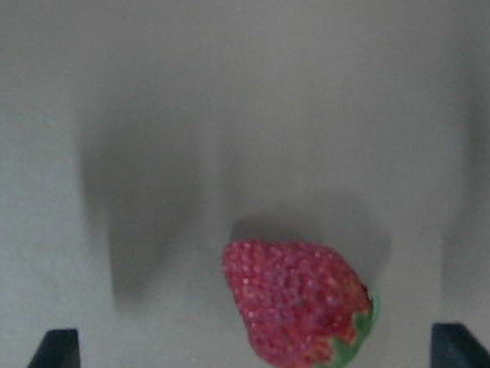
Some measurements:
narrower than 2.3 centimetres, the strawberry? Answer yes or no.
No
